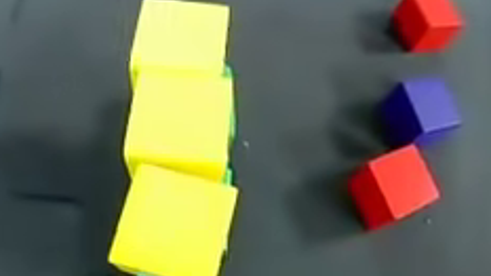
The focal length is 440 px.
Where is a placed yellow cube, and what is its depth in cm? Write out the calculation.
Location: (182, 34)
Endpoints: (133, 41), (226, 41)
Size in the image = 226 − 133 = 93 px
Actual size ≈ 3.1 cm
Depth = focal length × actual size / size in the image = 440 × 3.1 / 93 = 14.7 cm
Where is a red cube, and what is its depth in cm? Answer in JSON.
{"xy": [397, 184], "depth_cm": 19.5}
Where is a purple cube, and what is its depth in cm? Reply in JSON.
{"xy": [420, 114], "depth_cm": 20.6}
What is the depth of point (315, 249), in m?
0.21
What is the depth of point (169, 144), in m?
0.13
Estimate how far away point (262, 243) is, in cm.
21.4
